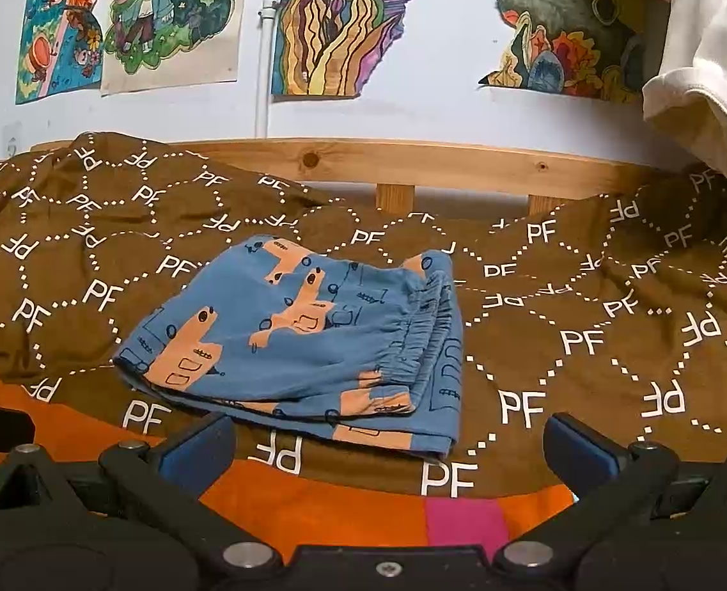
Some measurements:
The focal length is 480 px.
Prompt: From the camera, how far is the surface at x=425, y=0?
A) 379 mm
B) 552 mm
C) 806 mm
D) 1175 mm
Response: B) 552 mm

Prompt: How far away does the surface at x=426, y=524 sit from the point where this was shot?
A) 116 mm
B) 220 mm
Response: B) 220 mm

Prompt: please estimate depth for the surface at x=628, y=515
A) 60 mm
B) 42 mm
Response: A) 60 mm

